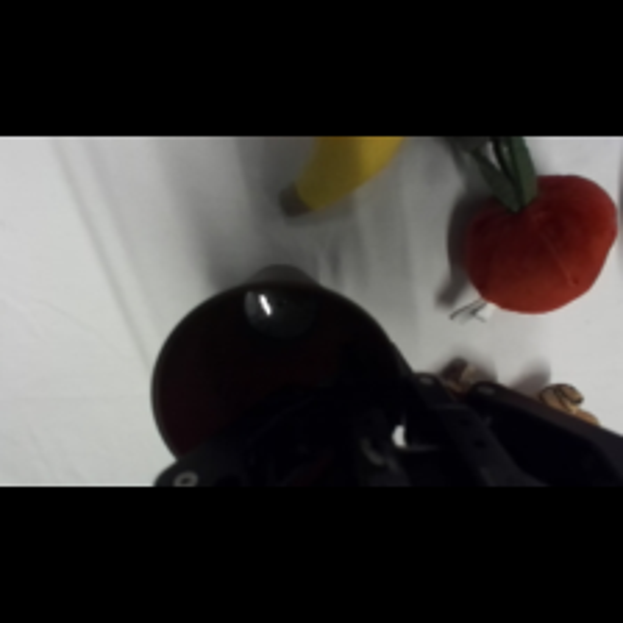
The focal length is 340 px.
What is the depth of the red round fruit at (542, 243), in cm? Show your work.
Actual size ≈ 5.7 cm
Edge pixels: (526, 206), (568, 300)
Size in the image = √((568 − 526)² + (300 − 206)²) = 103 px
Distance from the camera = focal length × actual size / size in the image = 340 × 5.7 / 103 = 18.8 cm
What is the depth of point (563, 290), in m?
0.183
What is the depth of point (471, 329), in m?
0.256
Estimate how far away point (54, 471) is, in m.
0.275
